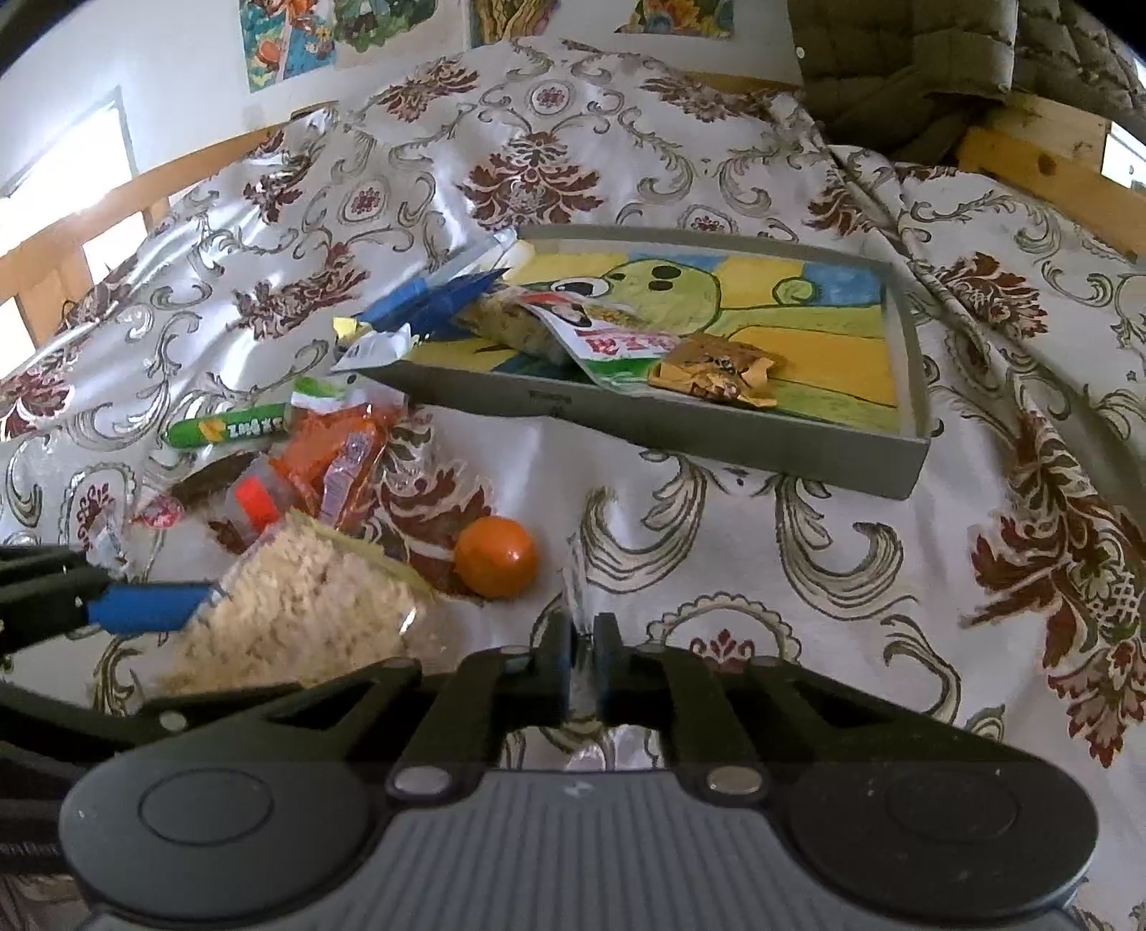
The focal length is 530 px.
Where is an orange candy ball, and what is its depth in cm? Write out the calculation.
Location: (495, 557)
Endpoints: (453, 558), (540, 558)
Size in pixels = 540 - 453 = 87 px
Real size ~ 3.7 cm
Depth = focal length * real size / size in pixels = 530 * 3.7 / 87 = 22.5 cm
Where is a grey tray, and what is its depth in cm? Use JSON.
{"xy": [716, 429], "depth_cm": 23.0}
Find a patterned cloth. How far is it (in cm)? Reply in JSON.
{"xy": [788, 559], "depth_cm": 20.6}
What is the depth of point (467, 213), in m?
0.498
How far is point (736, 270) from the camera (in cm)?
39.8
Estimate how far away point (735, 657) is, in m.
0.186
